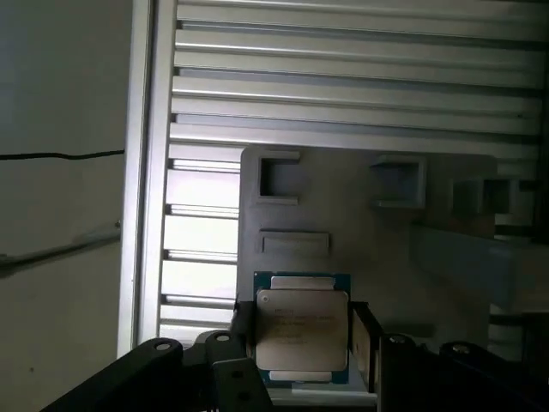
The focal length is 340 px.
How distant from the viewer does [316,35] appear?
11.35 inches

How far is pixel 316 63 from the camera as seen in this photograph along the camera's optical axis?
289 millimetres

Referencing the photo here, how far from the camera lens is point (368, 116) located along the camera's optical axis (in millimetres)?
290

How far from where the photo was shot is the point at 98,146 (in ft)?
3.651

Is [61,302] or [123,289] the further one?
[61,302]

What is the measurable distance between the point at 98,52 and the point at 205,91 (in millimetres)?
1051

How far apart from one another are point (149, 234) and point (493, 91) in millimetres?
322

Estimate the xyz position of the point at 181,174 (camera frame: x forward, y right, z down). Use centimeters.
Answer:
(29.4, -8.1, -3.1)

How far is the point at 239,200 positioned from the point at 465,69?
0.731 ft

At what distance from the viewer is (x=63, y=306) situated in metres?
1.134

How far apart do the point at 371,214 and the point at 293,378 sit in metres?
0.166

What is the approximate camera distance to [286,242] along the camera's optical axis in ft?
0.909

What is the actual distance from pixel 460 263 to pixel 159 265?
233 mm

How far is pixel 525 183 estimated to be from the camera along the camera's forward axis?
11.42 inches

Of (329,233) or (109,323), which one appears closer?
(329,233)

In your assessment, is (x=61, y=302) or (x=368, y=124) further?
(x=61, y=302)

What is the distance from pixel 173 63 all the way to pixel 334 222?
19.4cm

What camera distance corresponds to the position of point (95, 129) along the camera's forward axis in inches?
43.75

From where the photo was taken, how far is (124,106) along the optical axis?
1109 millimetres

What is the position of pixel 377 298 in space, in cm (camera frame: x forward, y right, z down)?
(28.9, 8.7, 7.5)

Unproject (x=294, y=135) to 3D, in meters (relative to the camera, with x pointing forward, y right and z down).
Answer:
(0.291, 0.017, -0.064)
